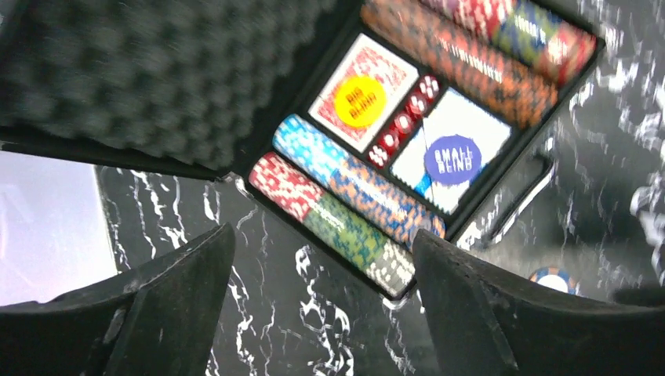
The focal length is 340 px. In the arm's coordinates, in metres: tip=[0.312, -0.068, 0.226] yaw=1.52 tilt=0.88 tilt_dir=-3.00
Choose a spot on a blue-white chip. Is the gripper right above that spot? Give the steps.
Blue-white chip: pixel (550, 277)
Spot straight below the gripper: (362, 208)
Error right in the picture ≈ 0.171 m
Error up in the picture ≈ -0.063 m
Picture right, in the arm's axes = (cos(yaw), sin(yaw)) = (cos(1.52), sin(1.52)) = (0.051, 0.999)
Picture up, in the arm's axes = (-sin(yaw), cos(yaw)) = (-0.999, 0.051)
Move = error right · picture right + error up · picture up = 0.171 · (0.051, 0.999) + (-0.063) · (-0.999, 0.051) = (0.072, 0.168) m
Goal = tip + move = (0.312, -0.068) + (0.072, 0.168) = (0.384, 0.100) m
Length of the move = √(0.072² + 0.168²) = 0.183 m
Lined up (within 0.02 m)? 0.183 ≥ 0.02, so no
